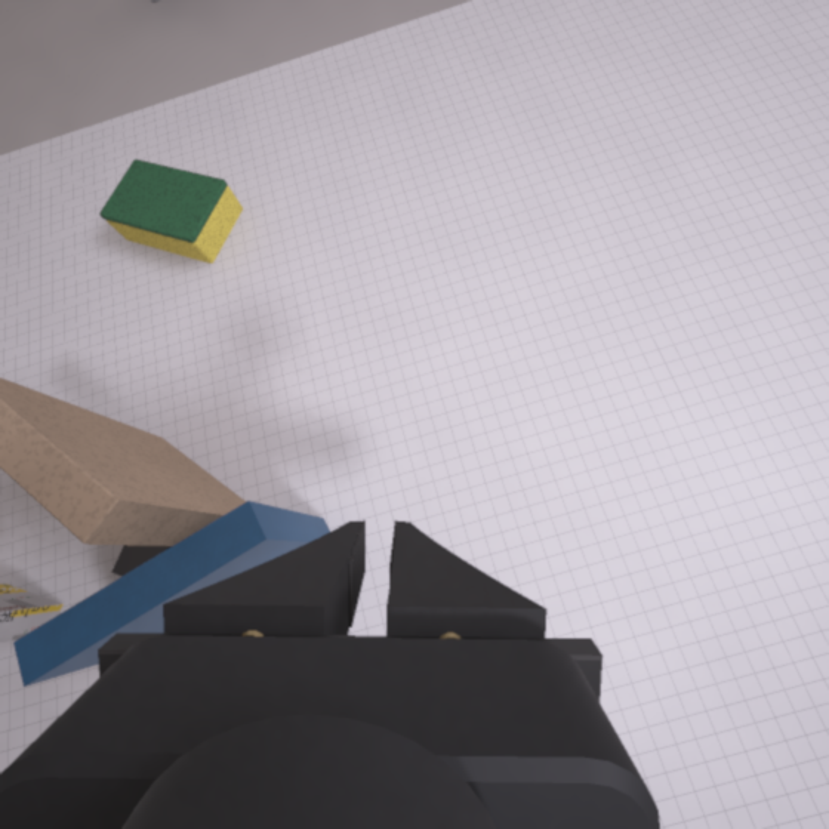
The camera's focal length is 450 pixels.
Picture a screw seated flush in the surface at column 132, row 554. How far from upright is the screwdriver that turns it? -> 0°
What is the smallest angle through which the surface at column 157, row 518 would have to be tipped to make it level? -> 90°
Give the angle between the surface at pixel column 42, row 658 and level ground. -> 0°
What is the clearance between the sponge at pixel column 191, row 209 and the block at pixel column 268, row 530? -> 25.5 cm
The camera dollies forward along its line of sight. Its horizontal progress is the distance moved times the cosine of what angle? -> 72°
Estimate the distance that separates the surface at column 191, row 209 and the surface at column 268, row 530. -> 30.9 cm
